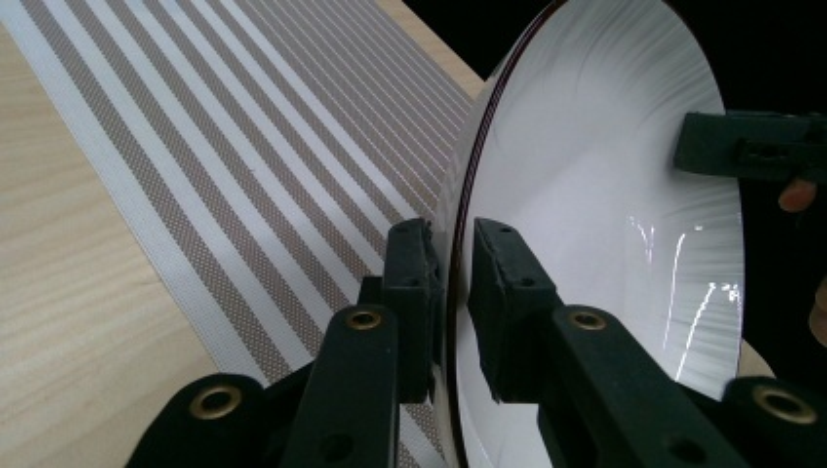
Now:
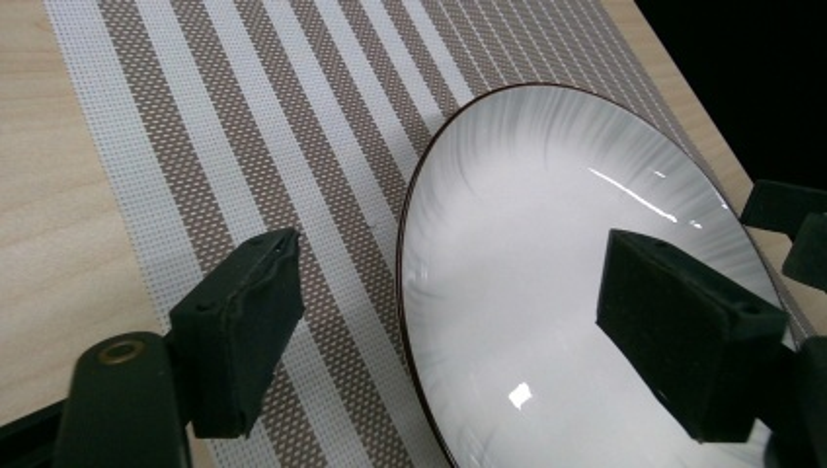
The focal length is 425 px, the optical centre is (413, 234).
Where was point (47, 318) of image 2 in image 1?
[64, 231]
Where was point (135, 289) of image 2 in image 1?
[113, 216]
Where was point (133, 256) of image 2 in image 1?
[110, 200]
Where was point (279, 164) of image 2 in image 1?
[195, 150]
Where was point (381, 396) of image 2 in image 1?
[274, 265]
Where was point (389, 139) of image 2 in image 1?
[266, 133]
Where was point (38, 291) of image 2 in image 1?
[56, 219]
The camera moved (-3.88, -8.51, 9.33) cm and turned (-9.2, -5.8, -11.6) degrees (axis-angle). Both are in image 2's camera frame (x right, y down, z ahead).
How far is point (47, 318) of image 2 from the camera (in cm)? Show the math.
Same point in image 1: (64, 231)
Lens distortion: small
Without the rotation = (64, 231) rotated by (9.2, 5.8, 11.6) degrees = (137, 102)
Shift in y = 102 - 318 = -216 px
Pixels from centre = 102 - 234 = -132 px
Depth = (focal length × move down - pixels from centre × move ahead) / shift = (425 × (-8.51) - (-132) × 9.33) / (-216) = (-3616.75 - (-1231.56)) / (-216) = -2385.19 / (-216) = 11.0 cm
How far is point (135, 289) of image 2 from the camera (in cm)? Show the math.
Same point in image 1: (113, 216)
Lens distortion: small
Without the rotation = (113, 216) rotated by (9.2, 5.8, 11.6) degrees = (181, 96)
Shift in y = 96 - 289 = -193 px
Pixels from centre = 96 - 234 = -138 px
Depth = (focal length × move down - pixels from centre × move ahead) / shift = (425 × (-8.51) - (-138) × 9.33) / (-193) = (-3616.75 - (-1287.54)) / (-193) = -2329.21 / (-193) = 12.1 cm
